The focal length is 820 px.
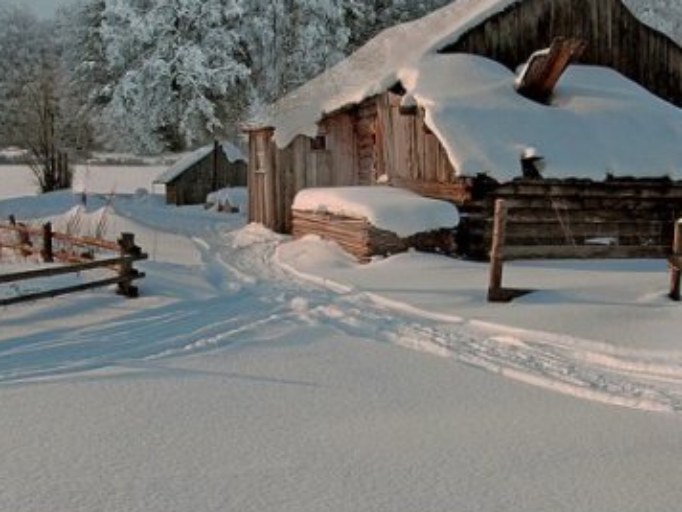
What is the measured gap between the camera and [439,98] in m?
17.2

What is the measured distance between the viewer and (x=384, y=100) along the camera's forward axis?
2017 centimetres

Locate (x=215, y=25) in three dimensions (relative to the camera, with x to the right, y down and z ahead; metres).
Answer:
(-5.89, -10.87, 39.25)

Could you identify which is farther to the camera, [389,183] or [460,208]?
[389,183]

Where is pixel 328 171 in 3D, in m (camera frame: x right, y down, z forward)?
(-0.35, -2.50, 24.36)

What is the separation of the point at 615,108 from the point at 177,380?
13.3 metres

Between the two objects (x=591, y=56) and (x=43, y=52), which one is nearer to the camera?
(x=591, y=56)

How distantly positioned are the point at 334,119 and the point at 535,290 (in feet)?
43.5

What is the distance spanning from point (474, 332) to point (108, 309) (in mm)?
5222

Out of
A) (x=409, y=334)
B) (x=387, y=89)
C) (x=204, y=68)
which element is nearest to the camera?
(x=409, y=334)

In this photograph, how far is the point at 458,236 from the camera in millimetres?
16526

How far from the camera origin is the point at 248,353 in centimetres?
927

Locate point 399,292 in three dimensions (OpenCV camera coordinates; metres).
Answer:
(0.92, 0.57, 12.72)

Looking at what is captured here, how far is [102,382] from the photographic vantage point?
315 inches

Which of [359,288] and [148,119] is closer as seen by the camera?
[359,288]

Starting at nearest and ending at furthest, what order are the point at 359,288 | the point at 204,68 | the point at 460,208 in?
the point at 359,288 → the point at 460,208 → the point at 204,68

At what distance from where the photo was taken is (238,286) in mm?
14290

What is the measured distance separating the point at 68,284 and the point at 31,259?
3834mm

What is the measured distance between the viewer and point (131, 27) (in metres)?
39.4

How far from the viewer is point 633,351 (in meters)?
8.68

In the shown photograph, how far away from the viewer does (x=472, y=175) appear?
1583 cm

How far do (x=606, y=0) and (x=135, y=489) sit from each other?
19.7 meters

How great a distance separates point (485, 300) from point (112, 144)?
1671 inches
